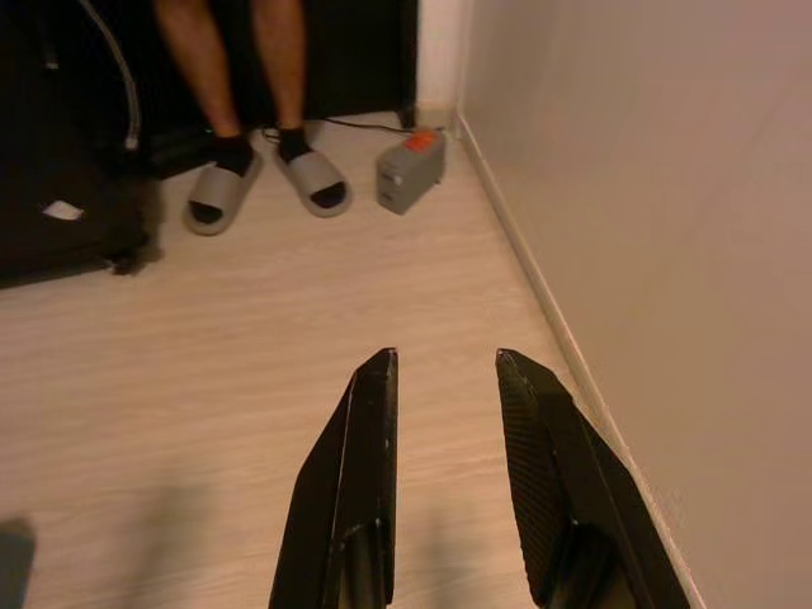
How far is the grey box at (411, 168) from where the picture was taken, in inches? 42.9 inches
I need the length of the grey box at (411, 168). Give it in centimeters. 19.7 centimeters
